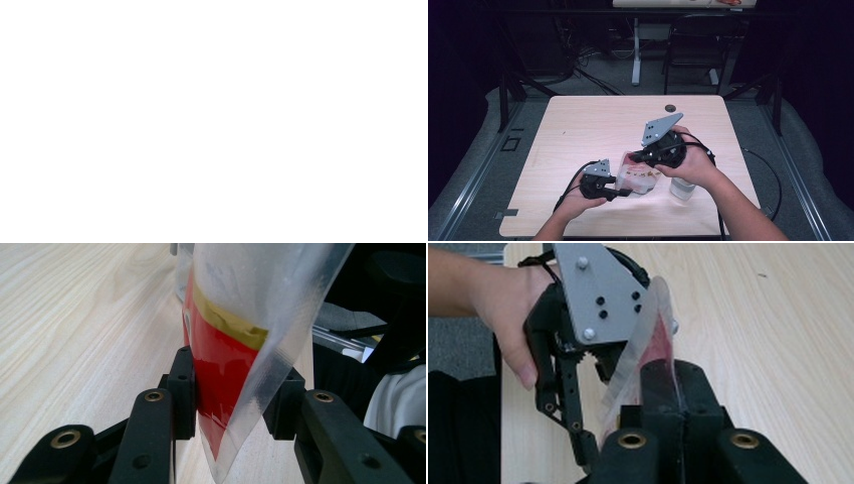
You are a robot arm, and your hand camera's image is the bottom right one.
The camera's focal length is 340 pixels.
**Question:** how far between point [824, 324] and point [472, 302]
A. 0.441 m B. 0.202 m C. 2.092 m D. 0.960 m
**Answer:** A.

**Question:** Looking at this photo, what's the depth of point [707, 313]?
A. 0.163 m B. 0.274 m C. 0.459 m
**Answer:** C.

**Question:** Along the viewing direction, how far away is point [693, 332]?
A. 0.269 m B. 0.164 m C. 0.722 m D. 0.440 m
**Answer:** D.

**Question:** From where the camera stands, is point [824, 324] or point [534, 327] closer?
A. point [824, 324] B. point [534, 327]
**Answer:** B.

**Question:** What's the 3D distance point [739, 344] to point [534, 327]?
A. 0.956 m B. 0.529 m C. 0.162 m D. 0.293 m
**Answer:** D.

